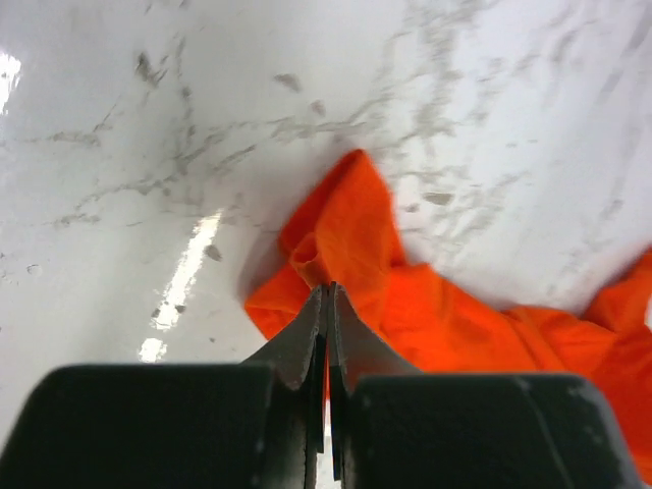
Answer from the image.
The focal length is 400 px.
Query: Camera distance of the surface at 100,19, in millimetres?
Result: The camera is 148 mm from the surface at 100,19.
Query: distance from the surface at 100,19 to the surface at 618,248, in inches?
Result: ~18.9 in
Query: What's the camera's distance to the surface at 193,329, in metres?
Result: About 0.210 m from the camera.
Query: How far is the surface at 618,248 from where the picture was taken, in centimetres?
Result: It's about 41.5 cm away.
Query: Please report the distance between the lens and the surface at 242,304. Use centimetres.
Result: That's 22.0 cm.
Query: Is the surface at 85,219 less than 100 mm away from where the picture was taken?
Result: no
